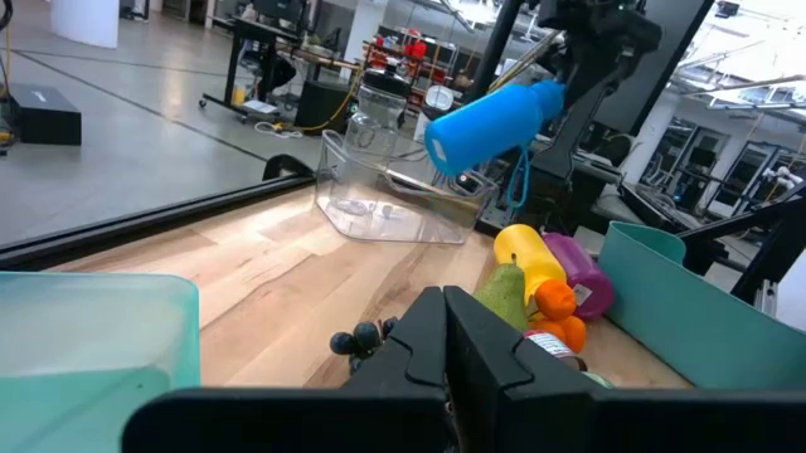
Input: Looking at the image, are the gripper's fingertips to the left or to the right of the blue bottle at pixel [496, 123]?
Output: Left
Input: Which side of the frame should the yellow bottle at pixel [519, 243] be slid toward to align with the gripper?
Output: Left
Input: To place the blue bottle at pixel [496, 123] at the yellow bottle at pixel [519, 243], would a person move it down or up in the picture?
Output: Down
